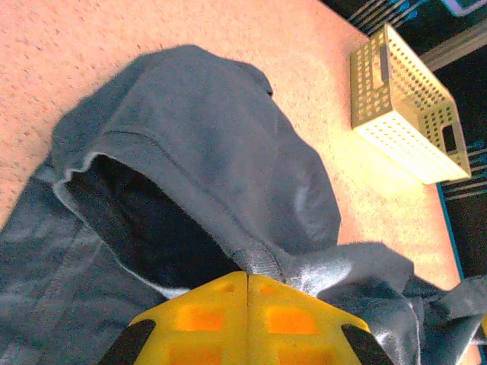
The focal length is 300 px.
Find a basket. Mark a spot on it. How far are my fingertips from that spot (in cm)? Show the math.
Where the fingertips would meet: at (247, 290), depth ~ 9.3 cm
Basket: at (384, 112), depth ~ 46.7 cm
Forward = object depth - fingertip depth = 46.7 - 9.3 = 37.4 cm
Right of the fingertips ~ 22.3 cm
Down from the fingertips ~ -14.5 cm
Total distance = sqrt(forward**2 + right**2 + down**2) = sqrt(37.4**2 + 22.3**2 + (-14.5)**2) = 45.9 cm
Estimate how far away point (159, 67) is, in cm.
24.3
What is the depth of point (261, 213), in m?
0.305
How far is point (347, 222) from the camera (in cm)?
43.8
